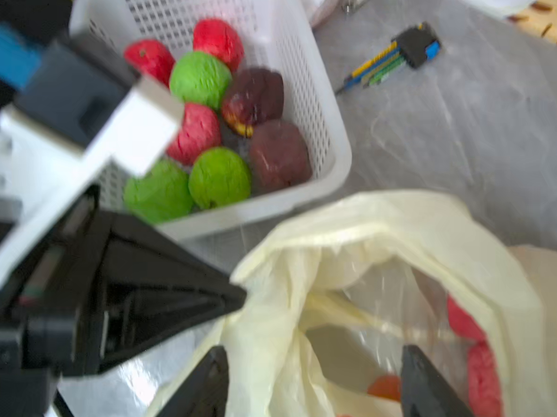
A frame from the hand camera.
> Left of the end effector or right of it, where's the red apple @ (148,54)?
Left.
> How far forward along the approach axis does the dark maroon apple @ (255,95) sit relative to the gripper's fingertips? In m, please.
0.30 m.
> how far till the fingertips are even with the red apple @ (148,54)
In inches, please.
14 in.
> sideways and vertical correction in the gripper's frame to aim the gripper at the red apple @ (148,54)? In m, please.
0.20 m left; 0.05 m up.
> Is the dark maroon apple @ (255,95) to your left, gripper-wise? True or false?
True.
